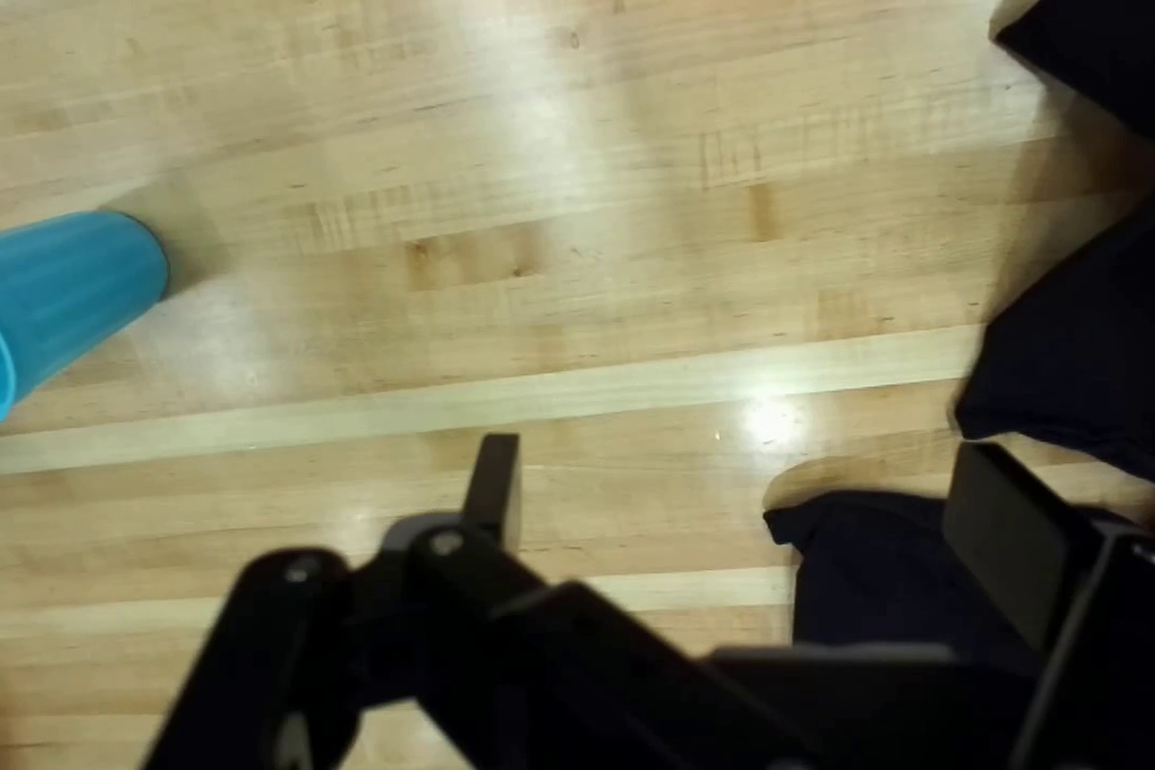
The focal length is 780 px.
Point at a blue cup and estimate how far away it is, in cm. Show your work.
Location: (32, 290)
Opposite edges: (12, 230), (48, 376)
Apparent size = √((48 - 12)² + (376 - 230)²) = 150 px
Actual size ≈ 6.5 cm
Distance = focal length × actual size / apparent size = 780 × 6.5 / 150 = 33.8 cm
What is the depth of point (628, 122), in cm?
34.1
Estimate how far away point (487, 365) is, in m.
0.405
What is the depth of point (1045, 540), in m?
0.127
